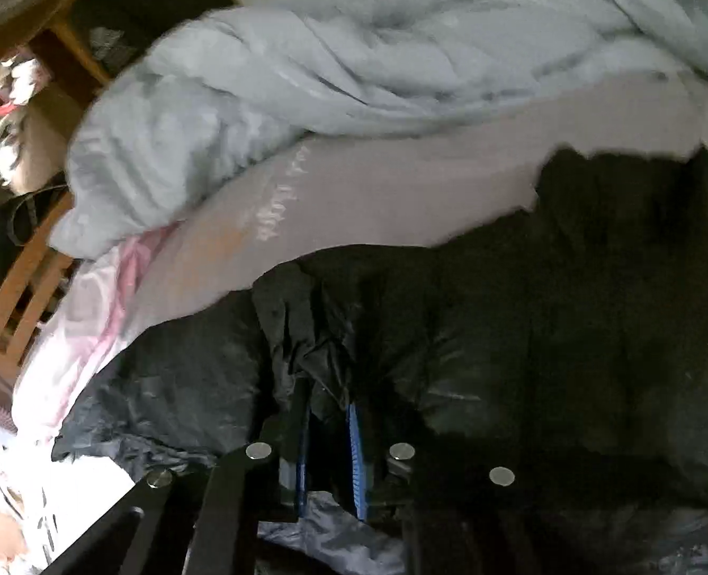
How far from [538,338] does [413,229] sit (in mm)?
156

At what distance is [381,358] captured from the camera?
0.156m

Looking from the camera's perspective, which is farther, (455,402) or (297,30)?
(297,30)

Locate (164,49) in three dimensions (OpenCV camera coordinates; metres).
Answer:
(-0.327, -0.442, 0.395)

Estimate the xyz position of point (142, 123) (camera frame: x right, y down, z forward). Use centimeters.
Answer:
(-37.9, -31.0, 44.9)

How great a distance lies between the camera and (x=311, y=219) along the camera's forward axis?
340mm

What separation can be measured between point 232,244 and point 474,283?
32.3 centimetres

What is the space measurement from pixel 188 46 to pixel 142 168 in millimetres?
234

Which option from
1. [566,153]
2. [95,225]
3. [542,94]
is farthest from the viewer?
[95,225]

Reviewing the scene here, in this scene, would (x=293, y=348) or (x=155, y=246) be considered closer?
(x=293, y=348)

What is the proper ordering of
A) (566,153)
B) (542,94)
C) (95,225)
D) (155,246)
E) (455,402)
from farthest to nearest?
(155,246) > (95,225) > (542,94) > (566,153) > (455,402)

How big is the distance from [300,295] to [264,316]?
0.033 meters

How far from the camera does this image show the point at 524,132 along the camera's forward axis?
0.849ft

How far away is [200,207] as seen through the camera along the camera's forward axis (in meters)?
0.545

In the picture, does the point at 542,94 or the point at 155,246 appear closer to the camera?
the point at 542,94

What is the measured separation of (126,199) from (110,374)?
1.182ft

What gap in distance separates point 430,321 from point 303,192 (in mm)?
279

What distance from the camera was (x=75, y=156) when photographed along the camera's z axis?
17.79 inches

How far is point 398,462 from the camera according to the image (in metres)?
0.069

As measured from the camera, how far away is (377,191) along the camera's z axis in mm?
315

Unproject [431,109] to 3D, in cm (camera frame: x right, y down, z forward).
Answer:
(8.4, -18.7, 29.9)

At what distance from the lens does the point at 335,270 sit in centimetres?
20.3

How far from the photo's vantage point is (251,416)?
16.7cm
